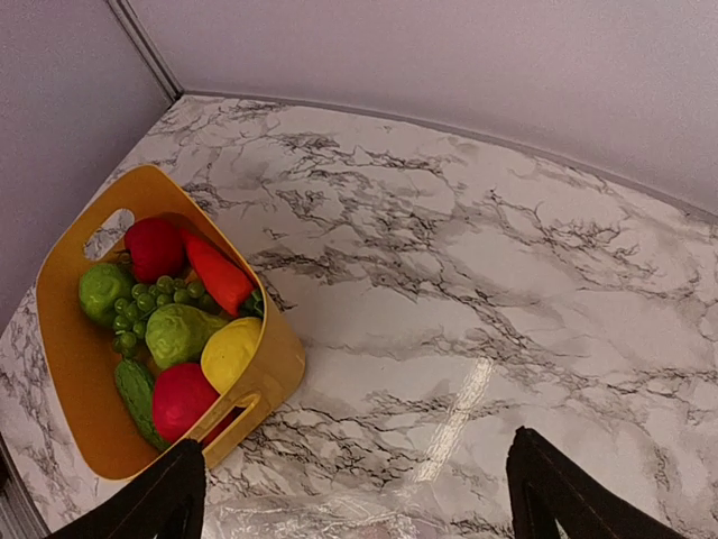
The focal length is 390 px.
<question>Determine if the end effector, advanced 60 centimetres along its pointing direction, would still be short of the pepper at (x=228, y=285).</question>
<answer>No.</answer>
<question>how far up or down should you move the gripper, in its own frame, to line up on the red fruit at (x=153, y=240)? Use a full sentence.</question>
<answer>In the gripper's own frame, the vertical correction needed to align with the red fruit at (x=153, y=240) is 5.8 centimetres down.</answer>
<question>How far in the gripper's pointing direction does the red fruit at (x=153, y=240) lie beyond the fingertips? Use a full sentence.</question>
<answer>Moving straight along its axis, the tool tip reaches the level of the red fruit at (x=153, y=240) after 30.3 centimetres.</answer>
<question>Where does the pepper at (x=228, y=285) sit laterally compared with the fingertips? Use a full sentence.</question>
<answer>Lining my fingers up with the pepper at (x=228, y=285) takes a sideways move of 11.7 centimetres left.</answer>
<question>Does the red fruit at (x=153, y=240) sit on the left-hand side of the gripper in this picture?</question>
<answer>Yes.</answer>
